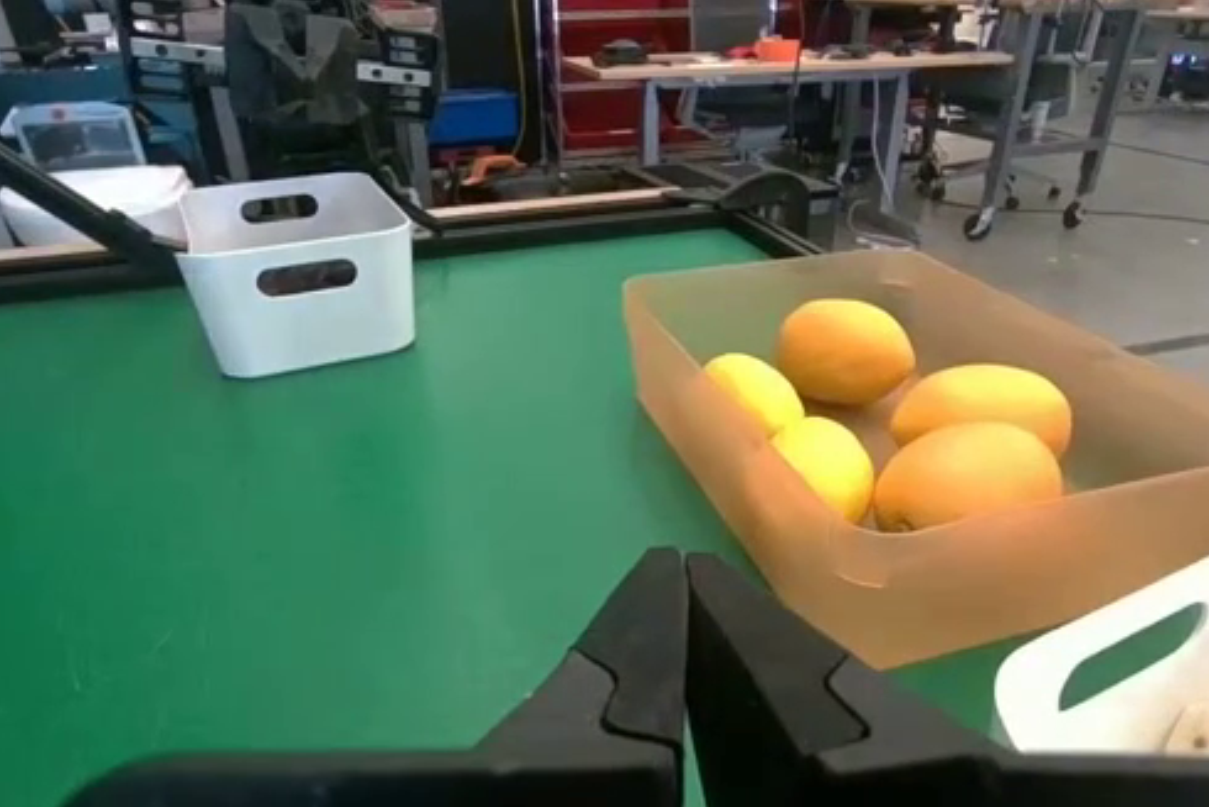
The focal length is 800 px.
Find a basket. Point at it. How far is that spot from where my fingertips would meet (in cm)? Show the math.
Where the fingertips would meet: at (685, 582), depth ≈ 10.9 cm
Basket: at (297, 270), depth ≈ 47.6 cm
Forward = object depth - fingertip depth = 47.6 - 10.9 = 36.7 cm
Right of the fingertips ≈ -19.5 cm
Down from the fingertips ≈ -12.3 cm
Straight-line distance = √(forward² + right² + down²) = √(36.7² + (-19.5)² + (-12.3)²) = 43.3 cm
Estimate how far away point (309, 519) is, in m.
0.361
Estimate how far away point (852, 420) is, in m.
0.430
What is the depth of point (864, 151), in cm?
373.7
